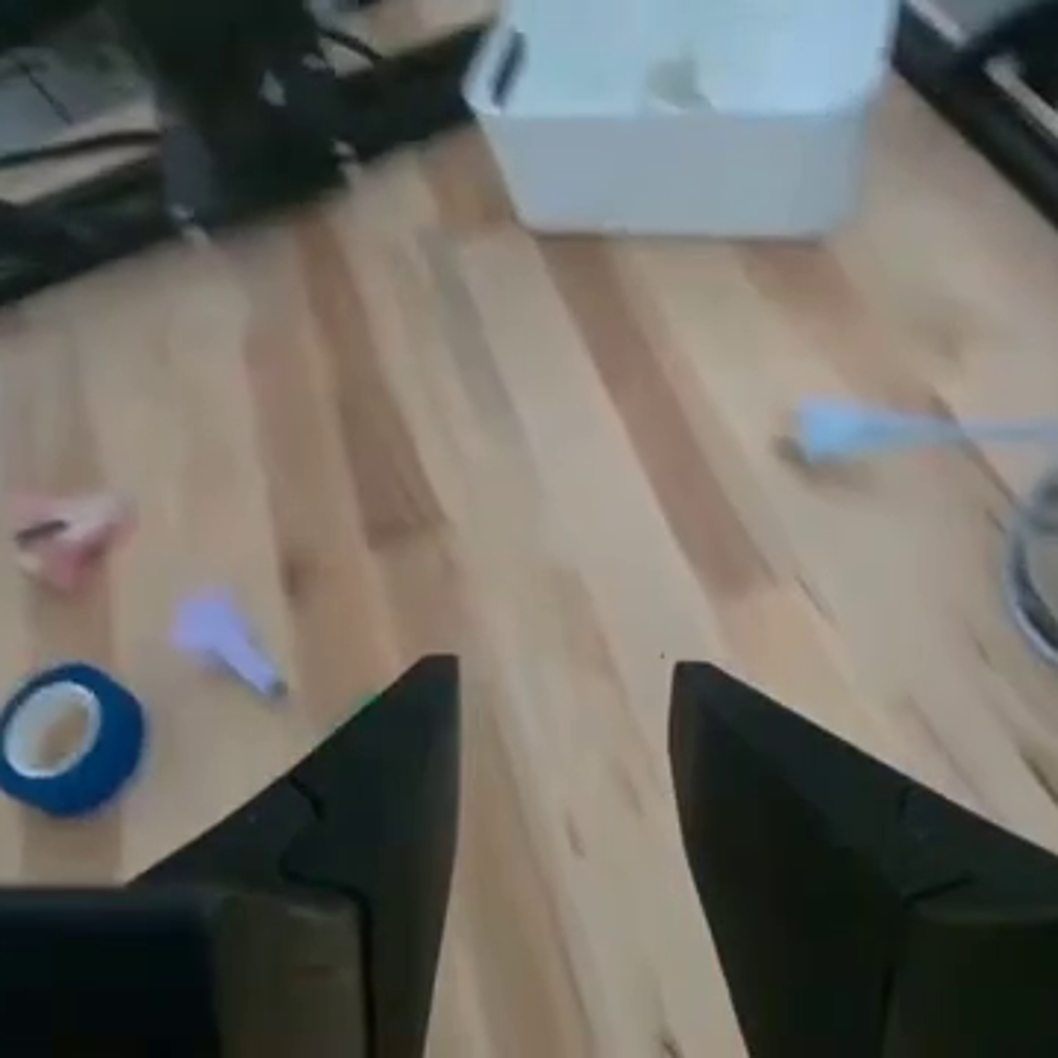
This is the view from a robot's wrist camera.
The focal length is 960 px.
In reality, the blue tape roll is 6 cm wide.
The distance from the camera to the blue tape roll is 42 cm.
